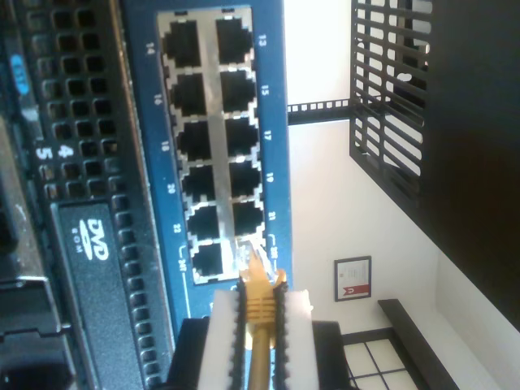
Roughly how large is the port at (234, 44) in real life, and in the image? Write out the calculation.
Real span ~ 1.2 cm
Opposite edges: (233, 19), (236, 63)
Span in pixels = sqrt((236 - 233)**2 + (63 - 19)**2) = 44 px
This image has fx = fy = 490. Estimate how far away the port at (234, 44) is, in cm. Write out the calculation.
Depth = focal length * real span / span in pixels = 490 * 1.2 / 44 = 13.4 cm
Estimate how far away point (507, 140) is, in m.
0.30
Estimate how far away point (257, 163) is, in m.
0.16
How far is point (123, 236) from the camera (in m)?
0.15
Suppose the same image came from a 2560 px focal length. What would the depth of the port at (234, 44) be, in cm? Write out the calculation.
Depth = focal length * real span / span in pixels = 2560 * 1.2 / 44 = 69.8 cm
